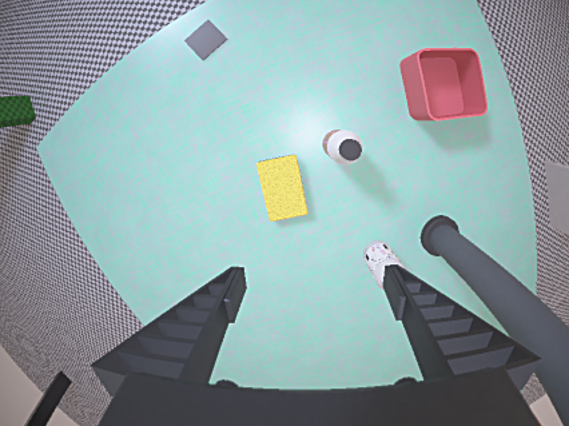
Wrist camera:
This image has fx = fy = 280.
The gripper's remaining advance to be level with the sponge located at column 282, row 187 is 383 millimetres.
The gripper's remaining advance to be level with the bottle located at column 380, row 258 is 349 millimetres.
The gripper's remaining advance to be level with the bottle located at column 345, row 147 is 279 millimetres.
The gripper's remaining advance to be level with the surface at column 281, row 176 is 383 millimetres.
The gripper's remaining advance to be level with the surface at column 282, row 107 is 410 millimetres.
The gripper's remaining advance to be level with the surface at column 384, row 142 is 423 millimetres.
